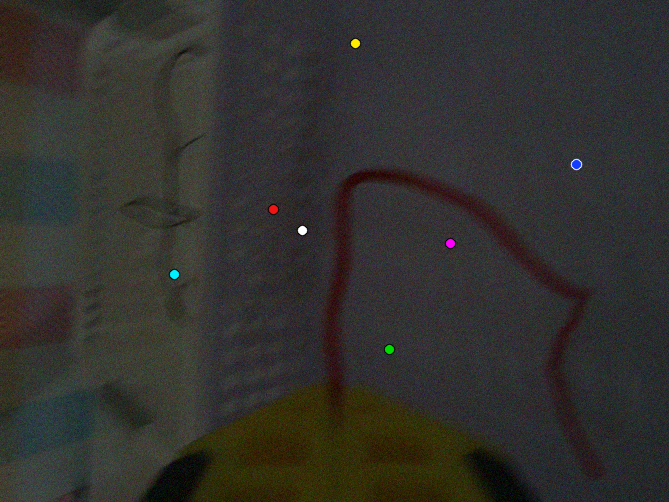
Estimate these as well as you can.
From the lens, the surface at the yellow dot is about 0.249 metres away.
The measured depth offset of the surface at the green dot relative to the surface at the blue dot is 0.066 metres.
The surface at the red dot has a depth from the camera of 0.241 metres.
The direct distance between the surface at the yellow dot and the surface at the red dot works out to 0.114 metres.
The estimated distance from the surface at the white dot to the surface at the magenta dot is 0.094 metres.
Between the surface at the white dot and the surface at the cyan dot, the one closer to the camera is the surface at the white dot.
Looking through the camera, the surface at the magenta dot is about 0.211 metres away.
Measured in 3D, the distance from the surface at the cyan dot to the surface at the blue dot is 0.353 metres.
